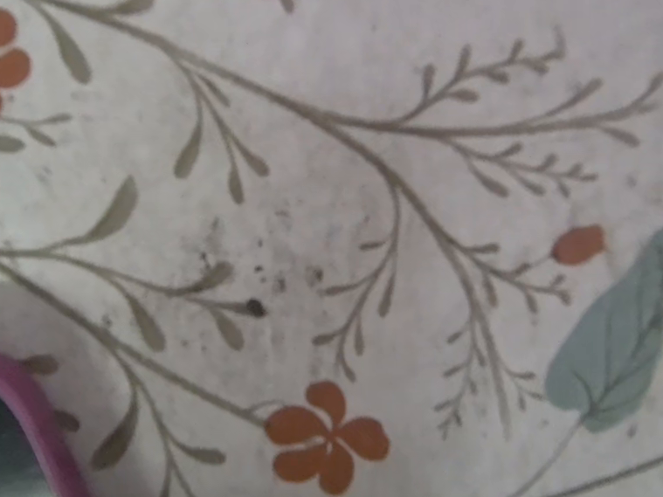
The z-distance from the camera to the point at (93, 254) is 3 inches.
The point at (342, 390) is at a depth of 4 inches.
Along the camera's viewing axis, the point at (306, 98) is 3 inches out.
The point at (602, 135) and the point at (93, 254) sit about 3 inches from each other.
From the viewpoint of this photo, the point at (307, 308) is 4 inches away.
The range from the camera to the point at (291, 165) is 3 inches.
